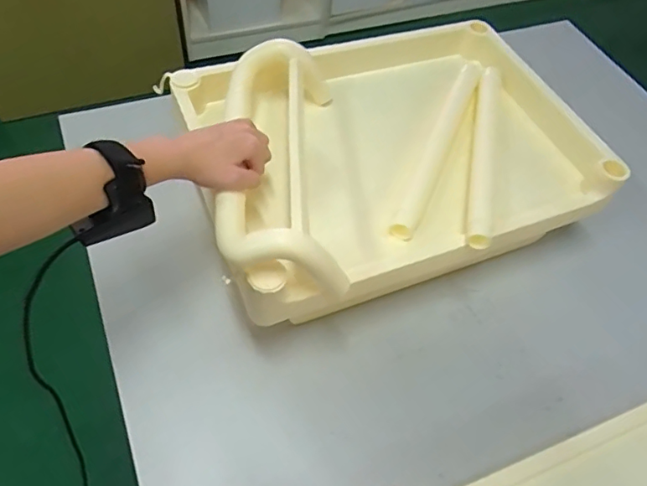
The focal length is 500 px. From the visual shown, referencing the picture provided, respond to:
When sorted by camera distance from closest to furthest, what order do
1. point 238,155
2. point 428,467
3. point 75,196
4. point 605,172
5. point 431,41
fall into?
point 75,196
point 238,155
point 428,467
point 605,172
point 431,41

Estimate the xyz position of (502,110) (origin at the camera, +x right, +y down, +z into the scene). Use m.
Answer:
(0.240, -0.178, 0.674)

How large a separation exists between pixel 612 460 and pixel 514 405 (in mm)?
104

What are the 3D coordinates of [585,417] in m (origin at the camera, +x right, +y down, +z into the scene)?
(0.296, 0.198, 0.570)

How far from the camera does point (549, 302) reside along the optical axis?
2.134 feet

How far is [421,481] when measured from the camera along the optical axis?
1.713 feet

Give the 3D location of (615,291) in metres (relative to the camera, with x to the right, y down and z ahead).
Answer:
(0.384, 0.063, 0.662)

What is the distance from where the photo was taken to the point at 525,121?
26.24 inches

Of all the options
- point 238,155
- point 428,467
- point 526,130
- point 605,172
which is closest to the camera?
point 238,155

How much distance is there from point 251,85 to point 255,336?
12.06 inches

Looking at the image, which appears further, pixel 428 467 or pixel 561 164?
pixel 561 164

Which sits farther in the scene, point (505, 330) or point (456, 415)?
point (505, 330)

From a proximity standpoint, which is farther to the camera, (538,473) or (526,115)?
(526,115)

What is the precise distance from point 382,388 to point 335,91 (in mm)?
390

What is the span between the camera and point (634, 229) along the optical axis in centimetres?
73.0

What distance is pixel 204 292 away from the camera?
0.589 metres

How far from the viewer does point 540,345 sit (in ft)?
2.026

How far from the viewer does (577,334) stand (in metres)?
0.628

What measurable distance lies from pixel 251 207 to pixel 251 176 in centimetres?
7.5

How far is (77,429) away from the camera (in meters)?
0.606

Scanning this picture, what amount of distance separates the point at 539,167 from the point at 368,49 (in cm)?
28.1

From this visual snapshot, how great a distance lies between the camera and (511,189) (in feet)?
2.009

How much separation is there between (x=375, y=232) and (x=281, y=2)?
186.1 cm
